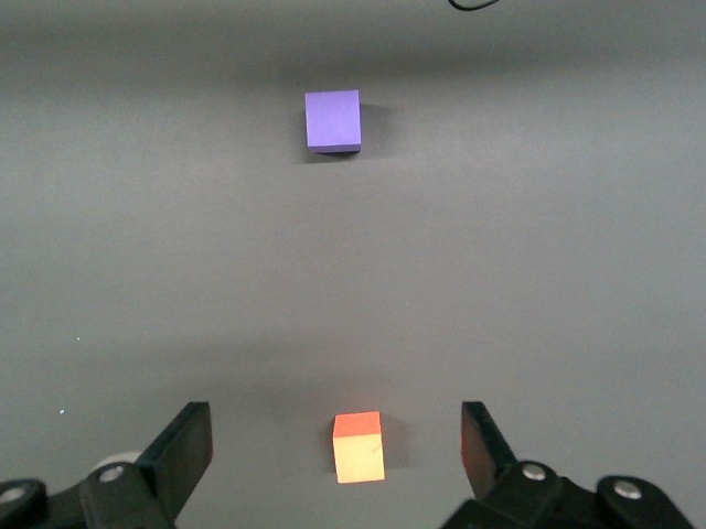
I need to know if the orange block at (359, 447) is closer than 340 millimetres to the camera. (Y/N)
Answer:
N.
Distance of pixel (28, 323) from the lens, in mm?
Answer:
The picture puts pixel (28, 323) at a depth of 585 millimetres.
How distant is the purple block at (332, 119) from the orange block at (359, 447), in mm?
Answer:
The straight-line distance between the orange block at (359, 447) and the purple block at (332, 119) is 404 millimetres.
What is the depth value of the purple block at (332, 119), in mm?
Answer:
Seen from the camera, the purple block at (332, 119) lies at a depth of 490 millimetres.
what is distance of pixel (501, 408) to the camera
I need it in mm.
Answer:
By my estimate, pixel (501, 408) is 590 millimetres from the camera.
